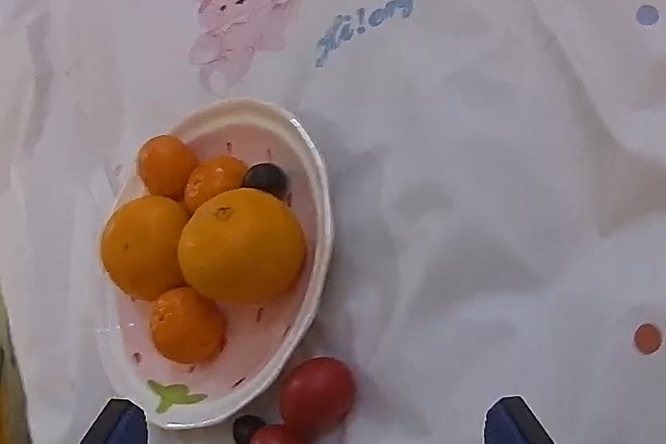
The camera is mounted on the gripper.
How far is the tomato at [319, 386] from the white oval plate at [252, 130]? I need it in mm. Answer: ~159mm.
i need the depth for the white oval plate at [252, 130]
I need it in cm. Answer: ~30.7cm.
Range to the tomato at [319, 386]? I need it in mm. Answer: ~230mm.
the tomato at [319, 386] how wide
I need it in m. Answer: ~0.032m.
